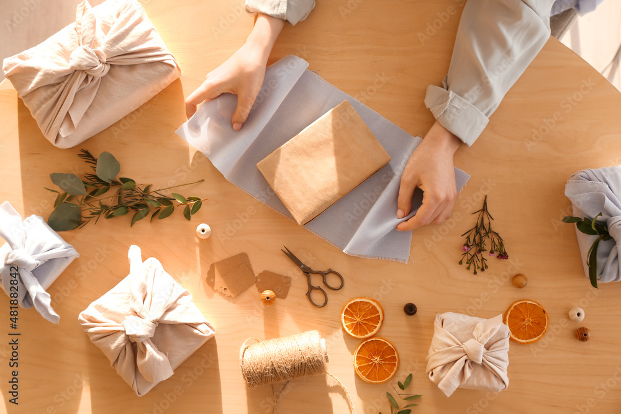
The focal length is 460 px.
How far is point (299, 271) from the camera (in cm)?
68.3
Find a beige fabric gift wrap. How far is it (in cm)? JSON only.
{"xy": [146, 324], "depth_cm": 61.6}
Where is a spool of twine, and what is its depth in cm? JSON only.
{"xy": [283, 359], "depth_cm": 62.7}
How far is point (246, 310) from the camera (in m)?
0.678
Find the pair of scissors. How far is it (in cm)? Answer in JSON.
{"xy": [315, 272], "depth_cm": 68.0}
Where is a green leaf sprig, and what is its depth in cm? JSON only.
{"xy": [122, 198], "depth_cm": 68.5}
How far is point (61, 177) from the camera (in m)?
0.660
